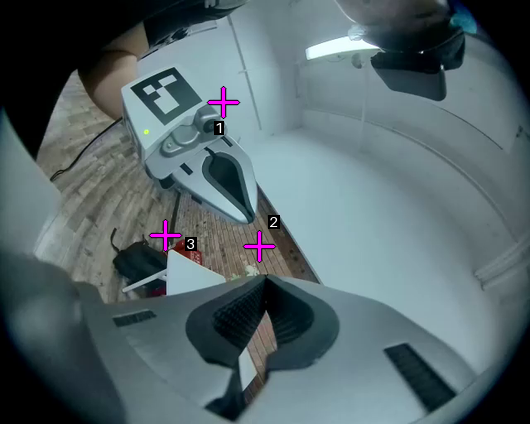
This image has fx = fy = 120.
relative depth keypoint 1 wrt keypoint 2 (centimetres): 51.2
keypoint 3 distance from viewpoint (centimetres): 102.1
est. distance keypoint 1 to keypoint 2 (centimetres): 222.6
